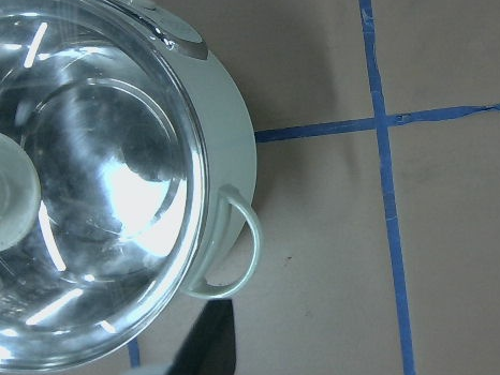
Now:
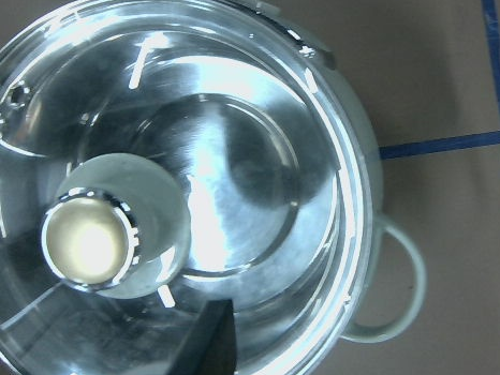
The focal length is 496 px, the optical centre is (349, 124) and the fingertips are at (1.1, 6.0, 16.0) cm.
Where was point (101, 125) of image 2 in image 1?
[2, 101]
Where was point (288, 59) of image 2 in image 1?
[144, 50]
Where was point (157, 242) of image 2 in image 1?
[9, 205]
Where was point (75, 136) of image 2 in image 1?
out of view
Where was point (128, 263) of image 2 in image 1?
out of view
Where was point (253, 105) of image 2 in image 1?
[140, 89]
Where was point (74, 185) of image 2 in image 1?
out of view
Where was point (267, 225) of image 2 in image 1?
[153, 197]
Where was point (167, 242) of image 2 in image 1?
[19, 205]
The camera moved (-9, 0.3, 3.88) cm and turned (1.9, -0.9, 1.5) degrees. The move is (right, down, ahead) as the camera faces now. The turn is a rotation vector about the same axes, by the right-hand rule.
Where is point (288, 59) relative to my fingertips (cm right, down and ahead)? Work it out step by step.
In image 1: (144, 50)
Lens distortion: small
Corrected for the turn = (144, 50) rotated by (-1.9, 0.9, -1.5) degrees = (152, 72)
Disparity in x = 152 - 288 = -136 px
Pixels from centre = 152 - 349 = -197 px
Depth = (focal length * move right - pixels from centre * move ahead) / disparity = (496 * (-9) - (-197) * 3.88) / (-136) = (-4464 - (-764.36)) / (-136) = -3699.64 / (-136) = 27.2 cm
Right of the camera = (x - centre x) * depth / focal length = (288 - 349) * 27.2 / 496 = -3.3 cm
Down from the camera = (y - centre y) * depth / focal length = (59 - 124) * 27.2 / 496 = -3.6 cm
From the fingertips = (right, down, depth) - fingertips = (-3.3, -3.6, 27.2) - (1.1, 6.0, 16.0) = (-4.4, -9.6, 11.2) cm
If I closed now, would that point be between the fingertips? no
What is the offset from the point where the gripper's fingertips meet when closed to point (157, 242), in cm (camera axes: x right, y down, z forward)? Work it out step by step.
In image 1: (9, 205)
Lens distortion: small
Corrected for the turn = (9, 205) rotated by (-1.9, 0.9, -1.5) degrees = (21, 230)
Disparity in x = 21 - 157 = -136 px
Pixels from centre = 21 - 349 = -328 px
Depth = (focal length * move right - pixels from centre * move ahead) / disparity = (496 * (-9) - (-328) * 3.88) / (-136) = (-4464 - (-1272.64)) / (-136) = -3191.36 / (-136) = 23.5 cm
Right of the camera = (x - centre x) * depth / focal length = (157 - 349) * 23.5 / 496 = -9.1 cm
Down from the camera = (y - centre y) * depth / focal length = (242 - 124) * 23.5 / 496 = 5.6 cm
From the fingertips = (right, down, depth) - fingertips = (-9.1, 5.6, 23.5) - (1.1, 6.0, 16.0) = (-10.2, -0.4, 7.5) cm
If I closed now, would that point be between the fingertips? no
